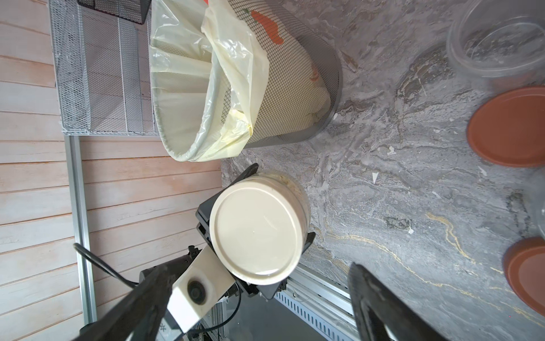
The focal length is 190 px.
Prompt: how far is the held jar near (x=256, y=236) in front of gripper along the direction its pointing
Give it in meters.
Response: 0.049 meters

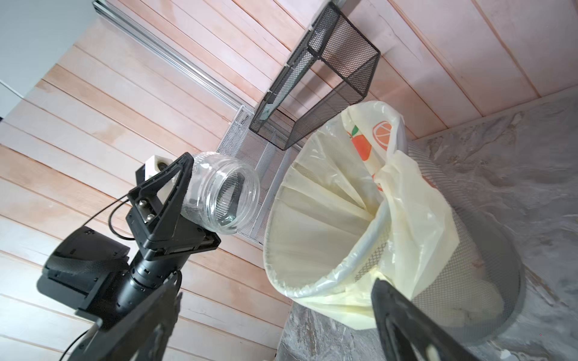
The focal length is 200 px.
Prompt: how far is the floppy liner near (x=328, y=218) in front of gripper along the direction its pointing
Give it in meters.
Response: 0.258 meters

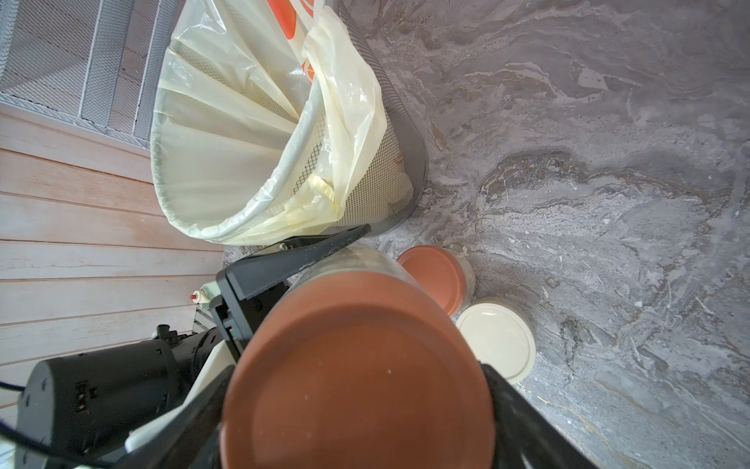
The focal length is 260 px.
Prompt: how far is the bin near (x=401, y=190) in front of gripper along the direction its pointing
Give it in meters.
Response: 0.303 meters

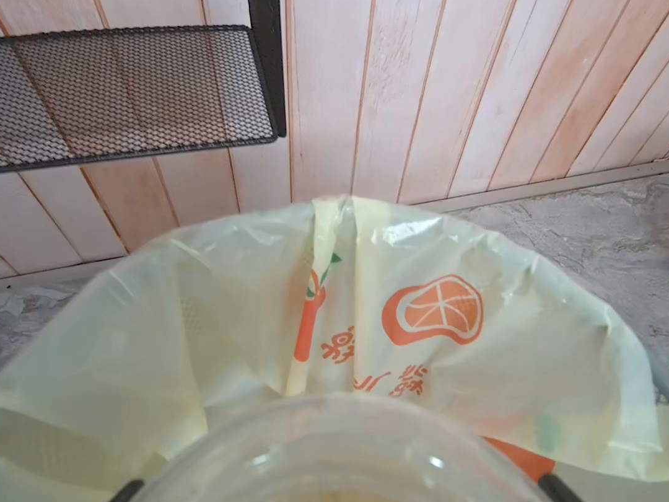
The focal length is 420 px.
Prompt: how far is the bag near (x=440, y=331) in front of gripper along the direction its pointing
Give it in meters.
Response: 0.118 meters

